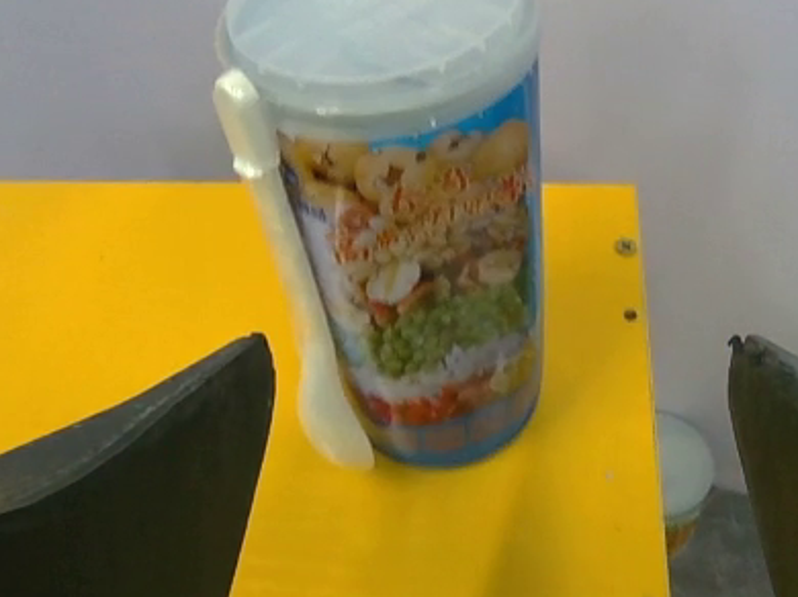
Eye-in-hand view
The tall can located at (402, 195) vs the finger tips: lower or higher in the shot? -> The tall can located at (402, 195) is higher in the shot.
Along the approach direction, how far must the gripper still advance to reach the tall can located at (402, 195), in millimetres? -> About 32 mm along the axis.
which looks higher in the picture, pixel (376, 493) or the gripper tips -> In the picture, the gripper tips appear higher than pixel (376, 493).
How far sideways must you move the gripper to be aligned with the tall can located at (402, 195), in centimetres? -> 1.9 cm left, more or less.
